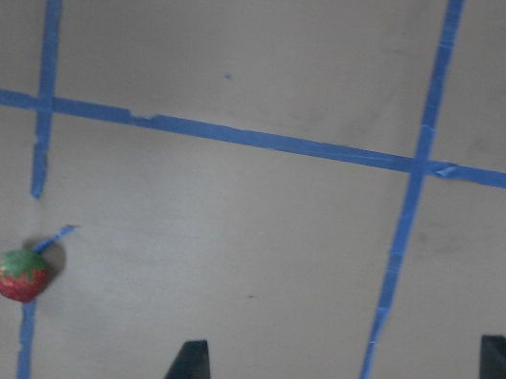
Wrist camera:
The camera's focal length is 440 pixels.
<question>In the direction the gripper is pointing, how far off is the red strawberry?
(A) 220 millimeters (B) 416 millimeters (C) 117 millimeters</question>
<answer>C</answer>
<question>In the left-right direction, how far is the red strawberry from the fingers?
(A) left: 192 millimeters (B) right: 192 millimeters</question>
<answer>A</answer>
